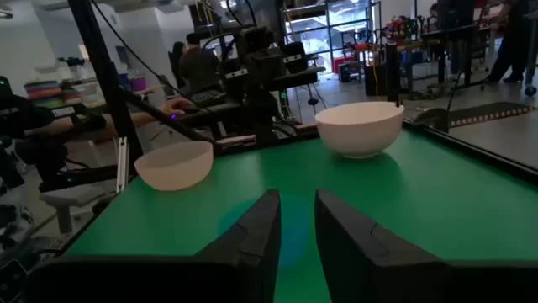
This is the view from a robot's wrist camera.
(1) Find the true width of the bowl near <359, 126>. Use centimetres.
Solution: ~15.8 centimetres.
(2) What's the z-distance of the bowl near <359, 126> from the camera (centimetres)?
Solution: ~50.5 centimetres.
